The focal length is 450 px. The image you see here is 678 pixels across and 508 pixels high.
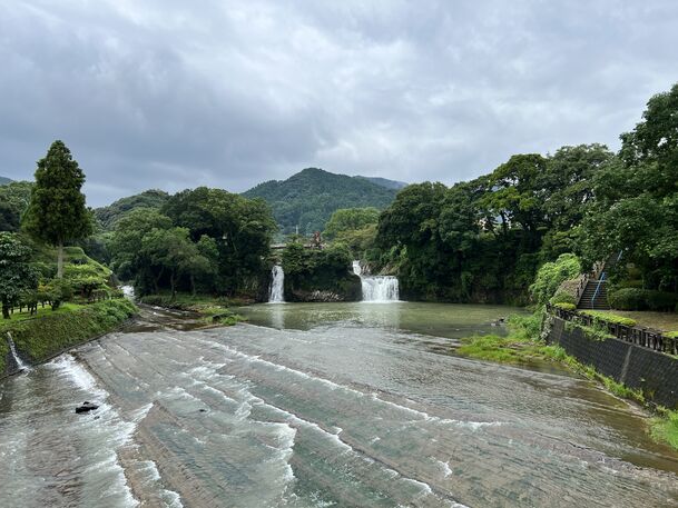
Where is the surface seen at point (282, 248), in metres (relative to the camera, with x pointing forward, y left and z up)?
(68.36, 8.64, 0.84)

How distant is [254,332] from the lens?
93.6 feet

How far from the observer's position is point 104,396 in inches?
601

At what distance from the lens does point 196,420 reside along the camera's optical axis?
12.4 metres

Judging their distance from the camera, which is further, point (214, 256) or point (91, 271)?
point (214, 256)

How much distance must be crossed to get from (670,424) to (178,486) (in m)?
10.9

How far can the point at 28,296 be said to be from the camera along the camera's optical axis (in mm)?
21353

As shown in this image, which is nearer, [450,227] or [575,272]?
[575,272]

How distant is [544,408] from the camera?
12555mm

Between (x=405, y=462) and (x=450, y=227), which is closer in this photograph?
(x=405, y=462)

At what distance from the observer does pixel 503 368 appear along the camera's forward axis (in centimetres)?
1740

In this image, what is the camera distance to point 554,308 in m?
21.8

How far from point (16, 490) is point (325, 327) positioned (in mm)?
22721

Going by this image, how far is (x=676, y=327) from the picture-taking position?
16.0 metres

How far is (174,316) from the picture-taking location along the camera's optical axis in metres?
39.7

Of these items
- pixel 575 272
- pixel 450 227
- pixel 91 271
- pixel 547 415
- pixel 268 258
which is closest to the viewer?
pixel 547 415

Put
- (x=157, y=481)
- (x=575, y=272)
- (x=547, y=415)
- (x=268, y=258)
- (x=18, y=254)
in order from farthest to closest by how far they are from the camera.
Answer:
1. (x=268, y=258)
2. (x=575, y=272)
3. (x=18, y=254)
4. (x=547, y=415)
5. (x=157, y=481)

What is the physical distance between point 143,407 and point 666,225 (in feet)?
60.0

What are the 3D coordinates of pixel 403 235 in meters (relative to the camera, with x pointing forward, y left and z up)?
(55.14, -7.90, 2.31)

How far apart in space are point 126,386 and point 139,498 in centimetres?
904

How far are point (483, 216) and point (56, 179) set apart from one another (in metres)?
40.2

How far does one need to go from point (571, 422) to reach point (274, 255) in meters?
53.4

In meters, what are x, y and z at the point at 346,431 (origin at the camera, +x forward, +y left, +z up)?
(11.17, -0.19, -4.42)
